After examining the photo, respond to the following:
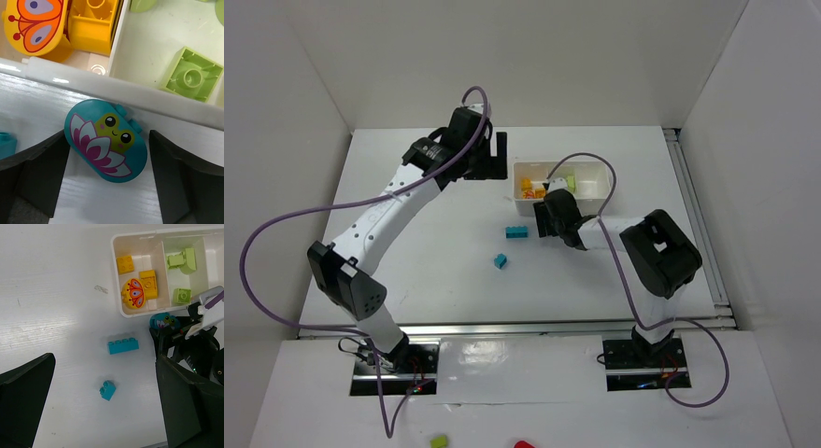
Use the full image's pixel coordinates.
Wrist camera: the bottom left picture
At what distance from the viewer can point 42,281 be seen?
0.380m

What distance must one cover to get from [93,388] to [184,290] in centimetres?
29.9

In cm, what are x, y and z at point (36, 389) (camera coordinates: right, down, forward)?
(-4.9, 3.5, 11.6)

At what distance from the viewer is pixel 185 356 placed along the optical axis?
313 millimetres

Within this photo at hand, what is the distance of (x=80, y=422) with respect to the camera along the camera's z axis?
410 mm

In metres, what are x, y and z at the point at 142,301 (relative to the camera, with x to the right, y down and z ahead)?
(0.063, -0.072, 0.384)

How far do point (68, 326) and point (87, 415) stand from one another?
0.204 m

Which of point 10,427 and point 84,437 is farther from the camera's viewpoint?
point 84,437

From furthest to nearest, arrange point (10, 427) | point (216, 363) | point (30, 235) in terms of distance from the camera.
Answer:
point (30, 235), point (216, 363), point (10, 427)

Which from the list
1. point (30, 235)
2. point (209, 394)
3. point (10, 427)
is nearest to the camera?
point (209, 394)

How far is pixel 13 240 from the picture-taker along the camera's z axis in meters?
0.367

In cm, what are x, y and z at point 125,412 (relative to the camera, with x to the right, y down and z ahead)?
(3.1, 17.9, 42.6)

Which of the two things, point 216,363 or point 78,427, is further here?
point 78,427

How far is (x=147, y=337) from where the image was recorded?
42.3 centimetres

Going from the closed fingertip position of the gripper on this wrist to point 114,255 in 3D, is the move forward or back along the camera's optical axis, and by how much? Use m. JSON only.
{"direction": "forward", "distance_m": 0.162}

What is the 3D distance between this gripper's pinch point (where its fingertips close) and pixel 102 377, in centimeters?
27.4

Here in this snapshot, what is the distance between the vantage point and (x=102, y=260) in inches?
15.63

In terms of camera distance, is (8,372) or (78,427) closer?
(8,372)

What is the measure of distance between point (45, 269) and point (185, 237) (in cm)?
28.2

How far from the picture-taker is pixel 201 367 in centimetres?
28.3

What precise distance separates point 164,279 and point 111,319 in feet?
0.441

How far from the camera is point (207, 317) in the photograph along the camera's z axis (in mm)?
249

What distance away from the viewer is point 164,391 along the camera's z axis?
11.9 cm

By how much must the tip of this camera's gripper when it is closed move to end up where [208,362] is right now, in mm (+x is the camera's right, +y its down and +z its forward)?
(155, 23, 128)

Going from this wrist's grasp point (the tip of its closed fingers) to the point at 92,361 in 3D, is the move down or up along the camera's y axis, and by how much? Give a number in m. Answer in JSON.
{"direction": "down", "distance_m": 0.037}

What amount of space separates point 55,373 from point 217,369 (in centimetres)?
30.9
